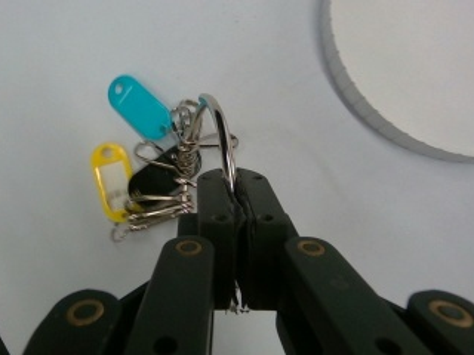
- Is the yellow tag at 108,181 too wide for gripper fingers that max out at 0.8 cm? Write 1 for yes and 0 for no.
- 1
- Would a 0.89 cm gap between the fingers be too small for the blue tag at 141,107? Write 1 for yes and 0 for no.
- 1
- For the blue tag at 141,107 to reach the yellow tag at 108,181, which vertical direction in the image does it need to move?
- Down.
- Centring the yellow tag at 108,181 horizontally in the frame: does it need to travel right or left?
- Right.
